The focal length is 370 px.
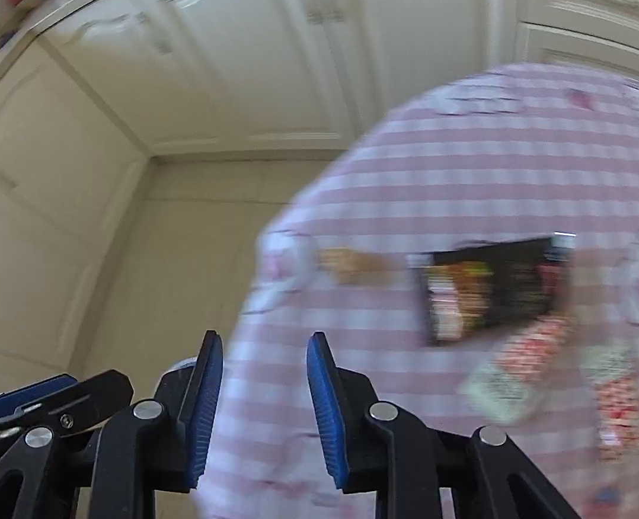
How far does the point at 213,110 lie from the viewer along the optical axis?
978 mm

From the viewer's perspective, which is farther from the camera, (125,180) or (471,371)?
(125,180)

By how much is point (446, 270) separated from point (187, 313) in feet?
3.198

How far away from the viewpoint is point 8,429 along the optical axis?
0.074 m

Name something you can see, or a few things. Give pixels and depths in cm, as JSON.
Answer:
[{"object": "orange scrap", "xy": [346, 262], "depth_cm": 21.8}, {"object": "black packet", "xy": [494, 290], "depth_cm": 19.1}]

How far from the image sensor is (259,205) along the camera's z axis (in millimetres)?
1142

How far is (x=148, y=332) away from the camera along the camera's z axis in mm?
1051

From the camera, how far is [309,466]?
0.184 meters

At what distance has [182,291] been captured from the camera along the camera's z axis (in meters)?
1.082

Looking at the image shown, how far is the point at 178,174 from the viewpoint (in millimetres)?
1290

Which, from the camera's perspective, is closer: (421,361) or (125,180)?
(421,361)

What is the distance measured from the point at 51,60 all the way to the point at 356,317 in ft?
3.735

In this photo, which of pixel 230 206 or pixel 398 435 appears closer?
pixel 398 435

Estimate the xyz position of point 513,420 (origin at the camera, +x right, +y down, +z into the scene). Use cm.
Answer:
(11.1, 8.8, 16.9)

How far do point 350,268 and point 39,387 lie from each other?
0.621 ft

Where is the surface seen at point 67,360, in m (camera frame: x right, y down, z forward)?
(-0.809, 0.344, 0.957)

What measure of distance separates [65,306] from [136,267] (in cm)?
29.8

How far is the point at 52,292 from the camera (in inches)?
35.14
